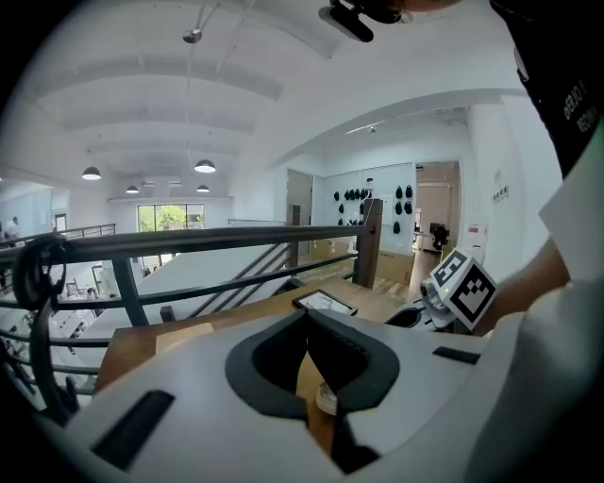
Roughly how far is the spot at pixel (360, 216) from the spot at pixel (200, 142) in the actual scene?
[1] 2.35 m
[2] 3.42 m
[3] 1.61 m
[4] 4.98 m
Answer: [4] 4.98 m
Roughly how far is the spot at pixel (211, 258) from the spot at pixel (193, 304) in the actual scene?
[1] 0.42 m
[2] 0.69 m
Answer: [2] 0.69 m
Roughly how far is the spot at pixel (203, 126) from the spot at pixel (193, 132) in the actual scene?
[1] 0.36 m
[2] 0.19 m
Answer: [1] 0.36 m
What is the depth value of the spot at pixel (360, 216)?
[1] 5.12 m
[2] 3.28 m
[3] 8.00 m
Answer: [2] 3.28 m
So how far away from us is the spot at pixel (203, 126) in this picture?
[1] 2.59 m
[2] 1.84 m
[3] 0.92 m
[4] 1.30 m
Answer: [1] 2.59 m
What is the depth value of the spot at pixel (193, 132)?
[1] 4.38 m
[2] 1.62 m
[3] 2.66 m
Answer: [3] 2.66 m
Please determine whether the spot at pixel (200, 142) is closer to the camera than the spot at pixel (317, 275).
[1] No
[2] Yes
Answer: [1] No
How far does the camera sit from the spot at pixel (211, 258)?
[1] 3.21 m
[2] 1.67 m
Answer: [2] 1.67 m
